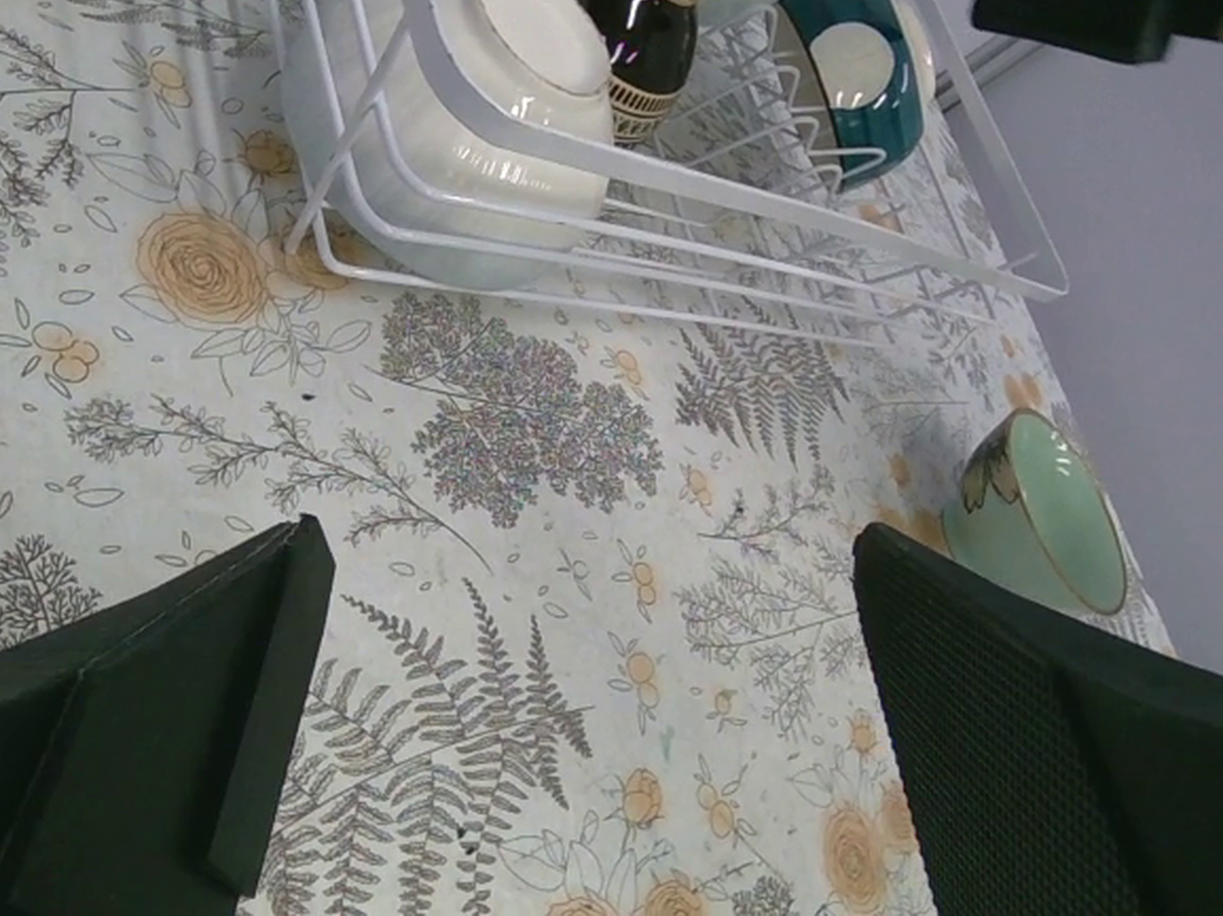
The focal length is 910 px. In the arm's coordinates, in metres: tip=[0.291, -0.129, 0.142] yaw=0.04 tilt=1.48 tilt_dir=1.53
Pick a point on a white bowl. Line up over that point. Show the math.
White bowl: pixel (521, 32)
Spot straight below the gripper: (256, 703)
Offset right in the image ≈ 0.003 m
Offset up in the image ≈ 0.182 m
Image right, in the arm's axes = (cos(yaw), sin(yaw)) = (cos(0.04), sin(0.04)) = (0.999, 0.040)
Image up, in the arm's axes = (-sin(yaw), cos(yaw)) = (-0.040, 0.999)
Move = offset right × image right + offset up × image up = 0.003 × (0.999, 0.040) + 0.182 × (-0.040, 0.999) = (-0.004, 0.182) m
New position = tip + move = (0.291, -0.129) + (-0.004, 0.182) = (0.287, 0.053) m
Length of the move = √((-0.004)² + 0.182²) = 0.182 m
Already lined up (within 0.02 m)? 0.182 ≥ 0.02, so no
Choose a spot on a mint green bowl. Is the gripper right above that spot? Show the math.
Mint green bowl: pixel (1025, 523)
Spot straight below the gripper: (256, 703)
Offset right in the image ≈ 0.351 m
Offset up in the image ≈ 0.143 m
Image right, in the arm's axes = (cos(yaw), sin(yaw)) = (cos(0.04), sin(0.04)) = (0.999, 0.040)
Image up, in the arm's axes = (-sin(yaw), cos(yaw)) = (-0.040, 0.999)
Move = offset right × image right + offset up × image up = 0.351 × (0.999, 0.040) + 0.143 × (-0.040, 0.999) = (0.345, 0.157) m
New position = tip + move = (0.291, -0.129) + (0.345, 0.157) = (0.636, 0.028) m
Length of the move = √(0.345² + 0.157²) = 0.379 m
Lined up (within 0.02 m)? 0.379 ≥ 0.02, so no
